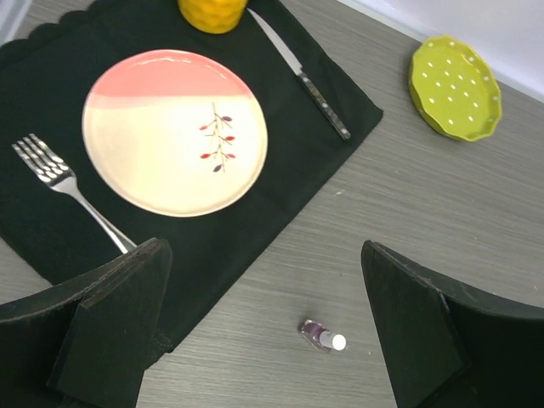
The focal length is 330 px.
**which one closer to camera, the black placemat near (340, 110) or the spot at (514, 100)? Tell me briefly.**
The black placemat near (340, 110) is nearer the lens.

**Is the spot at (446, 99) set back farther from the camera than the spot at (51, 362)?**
Yes.

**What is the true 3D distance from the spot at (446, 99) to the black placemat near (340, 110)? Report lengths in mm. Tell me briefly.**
roughly 223 mm

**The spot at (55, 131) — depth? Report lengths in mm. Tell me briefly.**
About 354 mm.

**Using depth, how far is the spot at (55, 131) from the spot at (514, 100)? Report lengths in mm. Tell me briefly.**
Around 767 mm.

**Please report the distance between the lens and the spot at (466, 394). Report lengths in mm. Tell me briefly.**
Around 74 mm.

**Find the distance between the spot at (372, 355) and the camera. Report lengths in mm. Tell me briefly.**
Somewhere near 429 mm.

